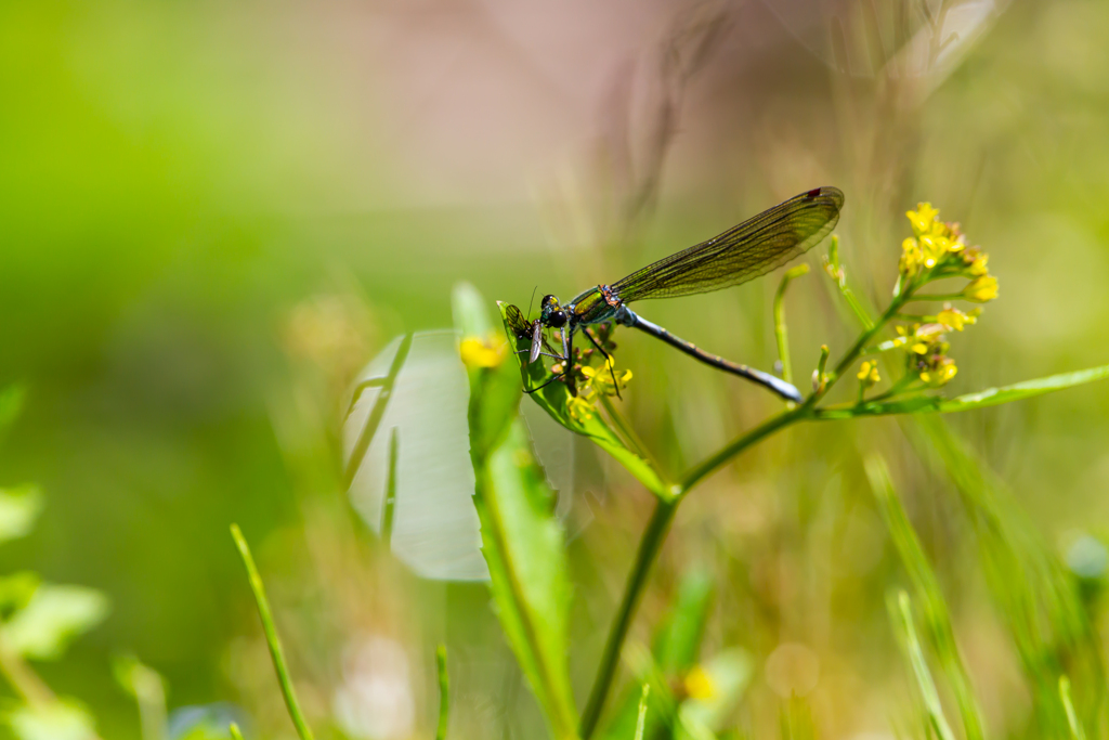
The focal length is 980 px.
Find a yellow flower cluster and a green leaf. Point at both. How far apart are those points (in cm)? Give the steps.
Yellow flower cluster: at (943, 256), depth ~ 12.2 cm
Green leaf: at (584, 427), depth ~ 11.5 cm
Difference in the image plane ~ 5.0 cm
Depth difference = 12.2 - 11.5 = 0.7 cm
Distance = sqrt(difference in the image plane**2 + depth difference**2) = sqrt(5.0**2 + 0.7**2) = 5.0 cm
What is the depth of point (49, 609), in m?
0.133
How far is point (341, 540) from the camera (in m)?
0.170
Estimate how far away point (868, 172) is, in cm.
18.1
